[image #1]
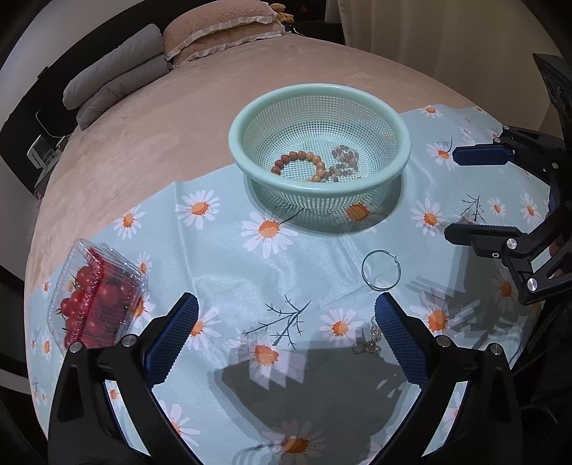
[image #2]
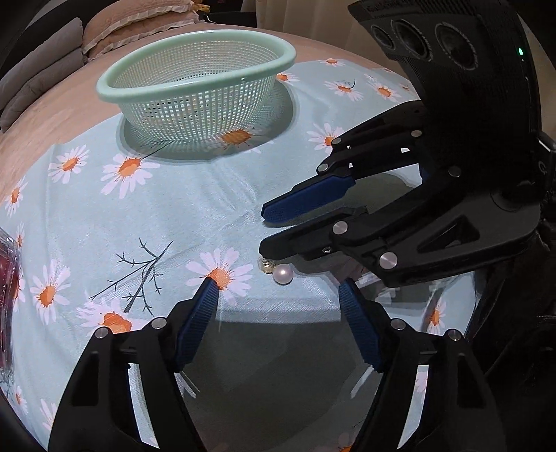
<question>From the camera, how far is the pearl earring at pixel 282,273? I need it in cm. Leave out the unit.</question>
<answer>12.8</answer>
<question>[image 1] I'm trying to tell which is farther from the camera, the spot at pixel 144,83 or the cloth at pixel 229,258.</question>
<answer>spot at pixel 144,83</answer>
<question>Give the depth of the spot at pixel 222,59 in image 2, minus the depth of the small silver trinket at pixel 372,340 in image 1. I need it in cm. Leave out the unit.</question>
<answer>5.0</answer>
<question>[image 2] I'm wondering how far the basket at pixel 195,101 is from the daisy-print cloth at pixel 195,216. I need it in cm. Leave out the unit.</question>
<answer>8.4</answer>
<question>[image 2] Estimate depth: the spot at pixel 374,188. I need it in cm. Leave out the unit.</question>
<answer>17.5</answer>
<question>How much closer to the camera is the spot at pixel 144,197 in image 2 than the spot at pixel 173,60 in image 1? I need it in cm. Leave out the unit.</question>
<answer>66.0</answer>
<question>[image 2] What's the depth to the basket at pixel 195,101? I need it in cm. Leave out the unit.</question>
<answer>12.6</answer>
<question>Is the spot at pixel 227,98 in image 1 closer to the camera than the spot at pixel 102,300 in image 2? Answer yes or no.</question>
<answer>No.</answer>
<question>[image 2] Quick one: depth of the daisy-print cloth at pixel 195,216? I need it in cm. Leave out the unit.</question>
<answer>14.2</answer>
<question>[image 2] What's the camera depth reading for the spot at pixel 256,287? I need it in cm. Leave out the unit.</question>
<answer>12.3</answer>
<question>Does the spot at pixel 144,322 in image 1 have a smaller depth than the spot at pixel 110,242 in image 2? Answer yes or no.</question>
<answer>No.</answer>
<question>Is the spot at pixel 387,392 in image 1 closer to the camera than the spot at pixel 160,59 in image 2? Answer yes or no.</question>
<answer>Yes.</answer>
